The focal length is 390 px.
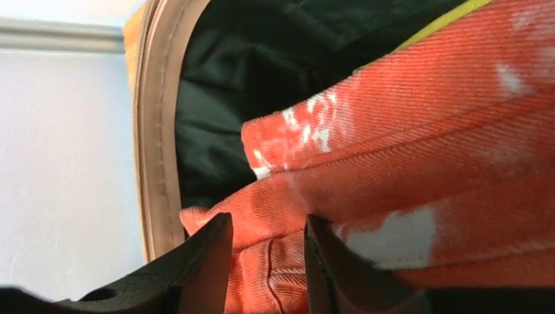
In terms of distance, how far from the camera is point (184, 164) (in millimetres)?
211

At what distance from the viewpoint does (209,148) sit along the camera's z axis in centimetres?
20.7

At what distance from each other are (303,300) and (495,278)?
0.063m

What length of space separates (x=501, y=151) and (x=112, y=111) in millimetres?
586

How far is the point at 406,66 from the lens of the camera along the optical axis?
10.6cm

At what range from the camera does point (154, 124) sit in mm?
198

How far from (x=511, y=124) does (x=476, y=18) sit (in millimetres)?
27

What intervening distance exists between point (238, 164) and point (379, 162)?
0.332 ft

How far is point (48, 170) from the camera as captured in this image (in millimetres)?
543

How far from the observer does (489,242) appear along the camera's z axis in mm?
95

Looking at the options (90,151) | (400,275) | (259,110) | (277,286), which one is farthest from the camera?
(90,151)

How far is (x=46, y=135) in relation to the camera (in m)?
0.542

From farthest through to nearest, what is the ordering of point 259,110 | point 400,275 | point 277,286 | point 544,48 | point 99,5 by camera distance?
point 99,5 → point 259,110 → point 277,286 → point 400,275 → point 544,48

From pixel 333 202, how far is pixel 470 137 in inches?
1.81

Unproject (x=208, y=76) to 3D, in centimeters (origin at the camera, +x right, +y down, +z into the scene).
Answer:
(-3.4, -3.9, 19.4)

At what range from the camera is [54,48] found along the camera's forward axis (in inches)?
21.43

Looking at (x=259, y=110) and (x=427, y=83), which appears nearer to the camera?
(x=427, y=83)

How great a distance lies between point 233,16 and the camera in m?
0.168

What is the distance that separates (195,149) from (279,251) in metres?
0.088

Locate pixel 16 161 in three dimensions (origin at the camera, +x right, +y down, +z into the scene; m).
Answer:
(-0.345, 0.006, 0.520)

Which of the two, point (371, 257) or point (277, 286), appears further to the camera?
point (277, 286)

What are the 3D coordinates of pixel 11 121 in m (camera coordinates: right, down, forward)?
(-0.349, -0.047, 0.519)

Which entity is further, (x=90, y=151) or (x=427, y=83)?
(x=90, y=151)
